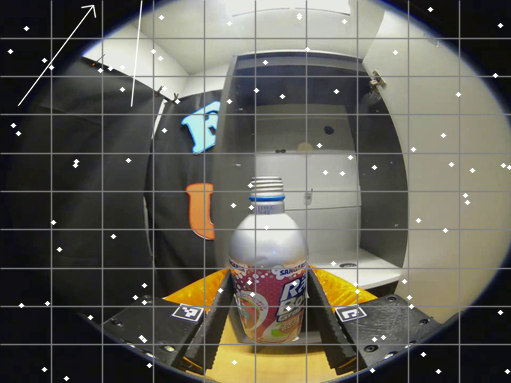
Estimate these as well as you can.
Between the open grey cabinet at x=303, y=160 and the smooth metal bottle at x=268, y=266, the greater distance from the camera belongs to the open grey cabinet.
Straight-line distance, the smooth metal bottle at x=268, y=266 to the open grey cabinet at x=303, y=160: 472 millimeters.
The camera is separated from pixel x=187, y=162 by 796 millimeters.
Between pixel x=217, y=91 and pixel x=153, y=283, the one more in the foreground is pixel x=153, y=283.
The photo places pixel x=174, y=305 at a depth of 67 millimeters.
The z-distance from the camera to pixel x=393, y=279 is 190 millimeters.
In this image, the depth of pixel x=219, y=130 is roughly 265 millimeters.
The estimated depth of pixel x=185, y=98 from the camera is 889 millimeters.
